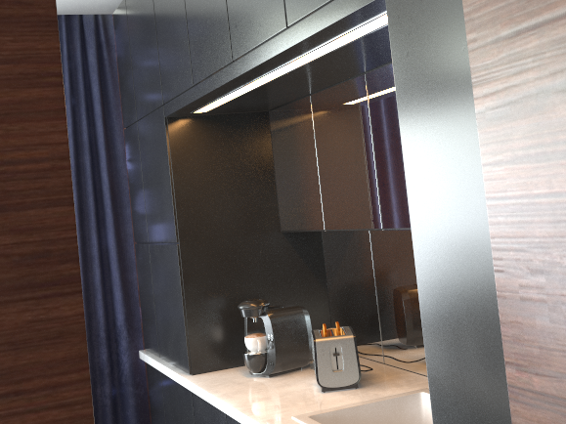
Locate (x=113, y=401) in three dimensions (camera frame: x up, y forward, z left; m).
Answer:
(-0.98, 4.63, 0.88)

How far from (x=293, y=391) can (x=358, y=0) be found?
1725 millimetres

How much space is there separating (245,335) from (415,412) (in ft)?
3.08

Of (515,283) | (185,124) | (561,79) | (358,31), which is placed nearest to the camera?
(561,79)

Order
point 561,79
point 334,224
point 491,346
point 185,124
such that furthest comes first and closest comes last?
point 185,124
point 334,224
point 491,346
point 561,79

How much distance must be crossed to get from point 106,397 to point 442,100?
3.41 meters

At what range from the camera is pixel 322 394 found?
10.2ft

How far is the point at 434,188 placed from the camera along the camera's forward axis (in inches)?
66.9

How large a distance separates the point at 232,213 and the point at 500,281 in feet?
8.50

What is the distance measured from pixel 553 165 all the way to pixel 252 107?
264 cm

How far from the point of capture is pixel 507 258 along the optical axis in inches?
49.6

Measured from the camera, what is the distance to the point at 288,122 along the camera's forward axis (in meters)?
3.67

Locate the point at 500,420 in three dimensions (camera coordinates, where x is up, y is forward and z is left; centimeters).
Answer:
(-38, 158, -39)

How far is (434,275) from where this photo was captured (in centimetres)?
174

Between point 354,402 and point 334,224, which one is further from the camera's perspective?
point 334,224

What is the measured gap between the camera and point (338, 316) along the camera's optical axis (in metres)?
3.88

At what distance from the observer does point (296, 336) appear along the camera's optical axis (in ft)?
11.6

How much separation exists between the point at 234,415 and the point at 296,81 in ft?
3.89

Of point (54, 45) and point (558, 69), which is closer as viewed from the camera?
point (54, 45)

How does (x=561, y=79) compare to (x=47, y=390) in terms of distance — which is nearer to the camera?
(x=47, y=390)

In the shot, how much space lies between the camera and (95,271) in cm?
458

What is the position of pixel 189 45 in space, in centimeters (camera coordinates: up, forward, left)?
(63, 326, 36)

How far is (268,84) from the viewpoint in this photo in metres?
3.01
